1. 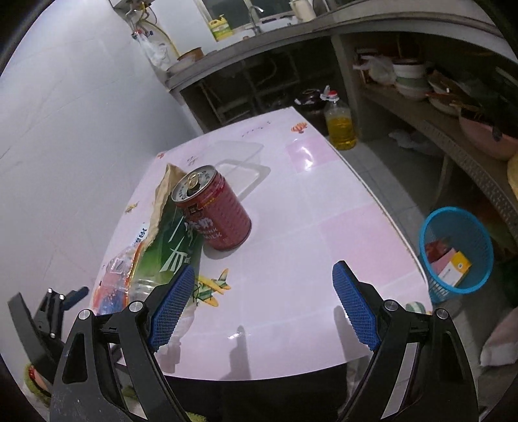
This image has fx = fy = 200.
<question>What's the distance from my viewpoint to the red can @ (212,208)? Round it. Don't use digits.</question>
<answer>twenty centimetres</answer>
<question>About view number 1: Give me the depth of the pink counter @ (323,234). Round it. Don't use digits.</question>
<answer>twenty-one centimetres</answer>
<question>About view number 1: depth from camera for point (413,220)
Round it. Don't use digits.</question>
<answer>sixty-three centimetres</answer>
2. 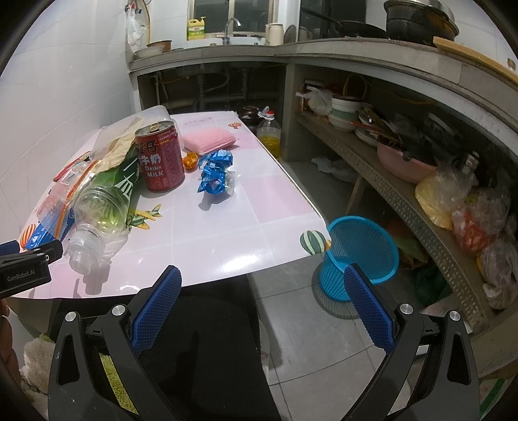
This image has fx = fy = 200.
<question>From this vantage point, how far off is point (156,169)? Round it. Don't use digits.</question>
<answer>twenty-four centimetres</answer>
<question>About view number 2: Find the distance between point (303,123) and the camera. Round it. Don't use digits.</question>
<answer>one hundred four centimetres</answer>
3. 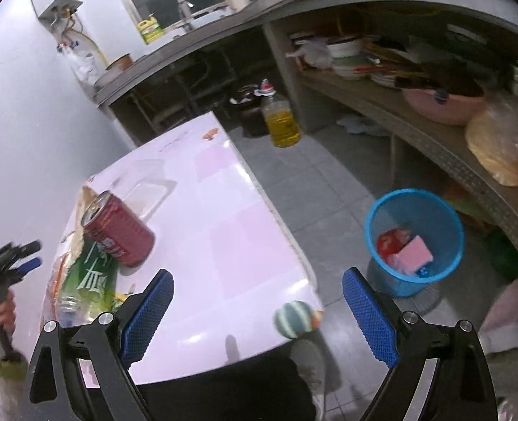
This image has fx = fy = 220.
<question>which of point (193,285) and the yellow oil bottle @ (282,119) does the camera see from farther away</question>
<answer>the yellow oil bottle @ (282,119)</answer>
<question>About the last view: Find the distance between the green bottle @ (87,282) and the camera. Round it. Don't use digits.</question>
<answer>twenty centimetres</answer>
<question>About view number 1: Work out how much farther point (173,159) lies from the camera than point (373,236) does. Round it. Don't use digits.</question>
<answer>forty-one centimetres</answer>
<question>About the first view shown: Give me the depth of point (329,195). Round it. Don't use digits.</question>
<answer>twenty-four centimetres</answer>
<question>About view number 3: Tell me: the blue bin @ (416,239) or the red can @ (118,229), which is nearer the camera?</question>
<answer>the red can</answer>
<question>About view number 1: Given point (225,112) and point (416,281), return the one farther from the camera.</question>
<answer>point (225,112)</answer>
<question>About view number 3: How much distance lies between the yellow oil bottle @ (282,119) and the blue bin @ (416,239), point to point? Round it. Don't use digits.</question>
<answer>eighty-eight centimetres</answer>
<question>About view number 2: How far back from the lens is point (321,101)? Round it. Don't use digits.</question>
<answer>ninety-four centimetres</answer>
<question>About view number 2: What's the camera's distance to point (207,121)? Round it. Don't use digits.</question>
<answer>fifty-two centimetres</answer>
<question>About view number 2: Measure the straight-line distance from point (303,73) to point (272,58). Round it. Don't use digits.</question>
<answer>twenty-nine centimetres</answer>
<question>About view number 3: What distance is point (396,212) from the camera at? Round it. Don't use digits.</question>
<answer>fifty-two centimetres</answer>
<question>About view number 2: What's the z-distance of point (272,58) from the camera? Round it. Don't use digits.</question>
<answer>one hundred two centimetres</answer>
